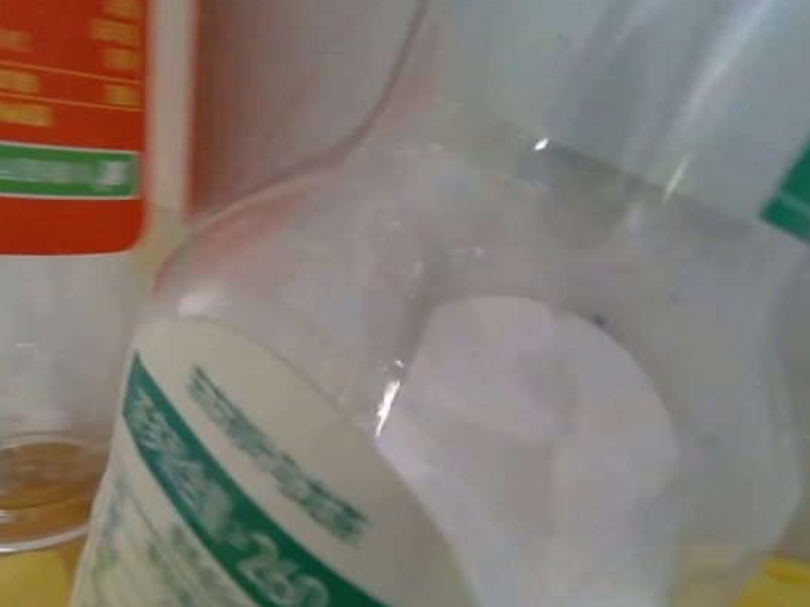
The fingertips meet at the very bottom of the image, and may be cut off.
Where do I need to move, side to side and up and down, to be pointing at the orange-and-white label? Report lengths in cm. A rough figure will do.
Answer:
Left: 4 cm, up: 7 cm
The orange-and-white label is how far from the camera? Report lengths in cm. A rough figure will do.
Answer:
About 7 cm
